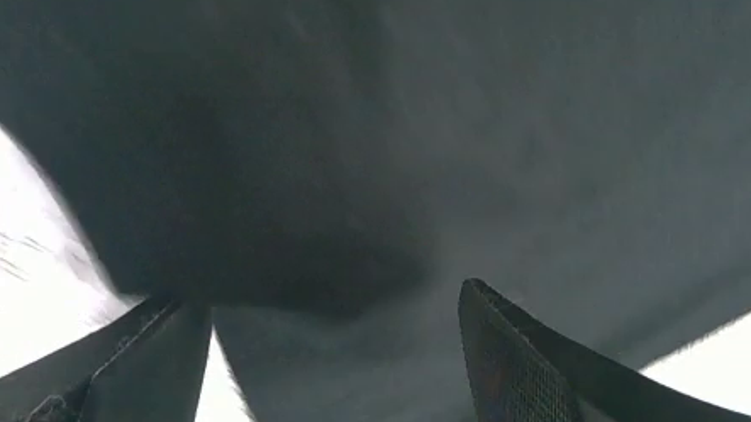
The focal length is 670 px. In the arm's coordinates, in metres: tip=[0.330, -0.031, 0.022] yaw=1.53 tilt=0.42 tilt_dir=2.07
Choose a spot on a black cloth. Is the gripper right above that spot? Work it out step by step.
Black cloth: at (333, 60)
Going straight down, the gripper lands at: (313, 260)
Gap right in the image ~ 0.005 m
Gap up in the image ~ 0.051 m
Image right, in the arm's axes = (cos(yaw), sin(yaw)) = (cos(1.53), sin(1.53)) = (0.041, 0.999)
Image up, in the arm's axes = (-sin(yaw), cos(yaw)) = (-0.999, 0.041)
Move = gap right * image right + gap up * image up = 0.005 * (0.041, 0.999) + 0.051 * (-0.999, 0.041) = (-0.051, 0.007) m
Target = tip + move = (0.330, -0.031) + (-0.051, 0.007) = (0.279, -0.024) m
Distance to move = sqrt((-0.051)**2 + 0.007**2) = 0.051 m
Lined up (within 0.02 m)? 0.051 >= 0.02, so no
